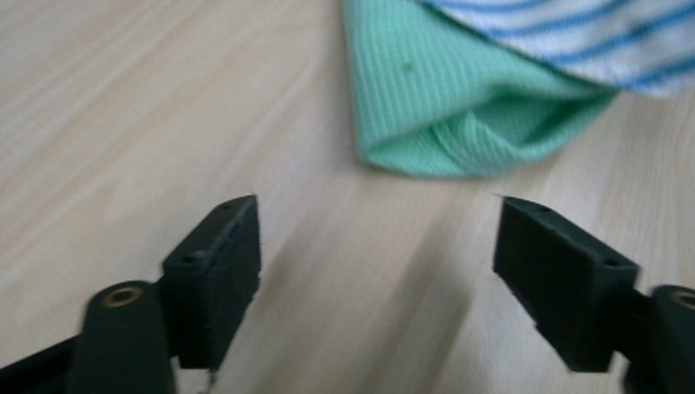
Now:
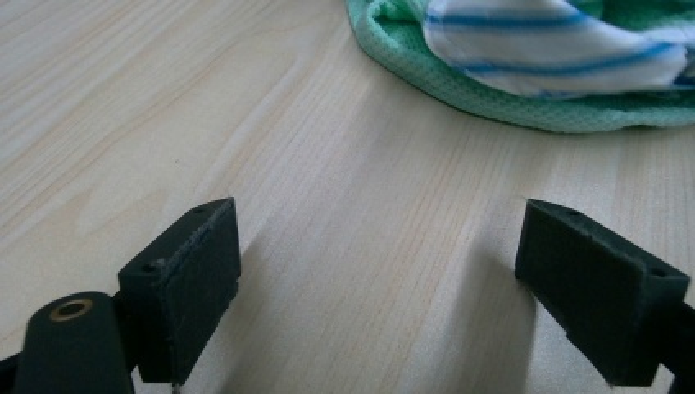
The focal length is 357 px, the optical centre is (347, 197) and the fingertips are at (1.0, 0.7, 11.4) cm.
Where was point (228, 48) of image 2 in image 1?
[244, 45]
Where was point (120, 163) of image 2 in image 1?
[142, 158]
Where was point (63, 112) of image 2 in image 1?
[86, 102]
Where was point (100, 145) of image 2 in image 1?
[123, 138]
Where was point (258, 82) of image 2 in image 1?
[272, 85]
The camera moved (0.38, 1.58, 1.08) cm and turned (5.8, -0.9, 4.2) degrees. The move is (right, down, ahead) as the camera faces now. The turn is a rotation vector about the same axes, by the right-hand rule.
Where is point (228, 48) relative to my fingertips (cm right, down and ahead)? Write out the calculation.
Match in image 1: (244, 45)
Lens distortion: small
Without the rotation = (244, 45) rotated by (-5.8, 0.9, -4.2) degrees = (244, 94)
Parallax in y = 94 − 48 = 46 px
Pixels from centre = 94 − 197 = -103 px
Depth = (focal length × move down − pixels from centre × move ahead) / parallax = (357 × 1.58 − (-103) × 1.08) / 46 = (564.06 − (-111.24)) / 46 = 675.3 / 46 = 14.7 cm
Right of the camera = (x − centre x) × depth / focal length = (228 − 347) × 14.7 / 357 = -4.9 cm
Down from the camera = (y − centre y) × depth / focal length = (48 − 197) × 14.7 / 357 = -6.1 cm
From the fingertips = (right, down, depth) − fingertips = (-4.9, -6.1, 14.7) − (1.0, 0.7, 11.4) = (-5.9, -6.8, 3.3) cm
Is that point where the fingertips would close? no
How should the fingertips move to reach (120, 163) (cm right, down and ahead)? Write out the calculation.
Match in image 1: (142, 158)
Lens distortion: small
Without the rotation = (142, 158) rotated by (-5.8, 0.9, -4.2) degrees = (149, 209)
Parallax in y = 209 − 163 = 46 px
Pixels from centre = 209 − 197 = 12 px
Depth = (focal length × move down − pixels from centre × move ahead) / parallax = (357 × 1.58 − 12 × 1.08) / 46 = (564.06 − 12.96) / 46 = 551.1 / 46 = 12.0 cm
Right of the camera = (x − centre x) × depth / focal length = (120 − 347) × 12.0 / 357 = -7.6 cm
Down from the camera = (y − centre y) × depth / focal length = (163 − 197) × 12.0 / 357 = -1.1 cm
From the fingertips = (right, down, depth) − fingertips = (-7.6, -1.1, 12.0) − (1.0, 0.7, 11.4) = (-8.6, -1.8, 0.6) cm
Is that point where the fingertips would close? no
